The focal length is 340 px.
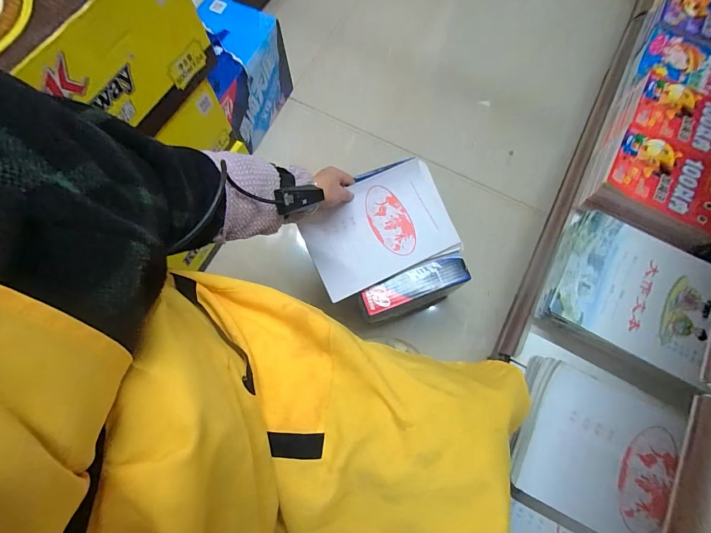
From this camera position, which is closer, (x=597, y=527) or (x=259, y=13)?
(x=597, y=527)

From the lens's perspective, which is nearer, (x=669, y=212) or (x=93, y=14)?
(x=93, y=14)

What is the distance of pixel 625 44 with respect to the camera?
2.771 ft

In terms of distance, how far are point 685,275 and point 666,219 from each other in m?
0.103

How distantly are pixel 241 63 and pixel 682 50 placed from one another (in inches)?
36.55

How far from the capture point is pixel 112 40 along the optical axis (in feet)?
1.307

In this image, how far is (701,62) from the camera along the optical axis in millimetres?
717

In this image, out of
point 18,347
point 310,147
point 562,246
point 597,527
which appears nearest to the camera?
point 18,347

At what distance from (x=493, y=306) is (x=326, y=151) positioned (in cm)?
60.6

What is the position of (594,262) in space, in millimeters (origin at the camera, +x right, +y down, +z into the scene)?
(397, -6, 570)

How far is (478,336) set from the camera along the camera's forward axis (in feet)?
2.881

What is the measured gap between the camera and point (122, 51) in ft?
1.368

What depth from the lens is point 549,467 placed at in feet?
1.586

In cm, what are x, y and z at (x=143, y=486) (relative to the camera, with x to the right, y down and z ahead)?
(-10.6, 11.0, 17.2)

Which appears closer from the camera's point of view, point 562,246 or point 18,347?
point 18,347

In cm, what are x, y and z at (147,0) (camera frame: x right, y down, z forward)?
(-25.0, -32.1, 41.4)

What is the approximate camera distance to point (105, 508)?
16.7cm

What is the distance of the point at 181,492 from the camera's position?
178 mm

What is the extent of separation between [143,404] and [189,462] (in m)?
0.041

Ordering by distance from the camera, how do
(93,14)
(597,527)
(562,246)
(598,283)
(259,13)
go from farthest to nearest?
1. (259,13)
2. (562,246)
3. (598,283)
4. (597,527)
5. (93,14)

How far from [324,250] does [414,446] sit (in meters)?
0.381

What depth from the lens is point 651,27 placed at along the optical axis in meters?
0.759

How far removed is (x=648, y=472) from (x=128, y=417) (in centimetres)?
65.4
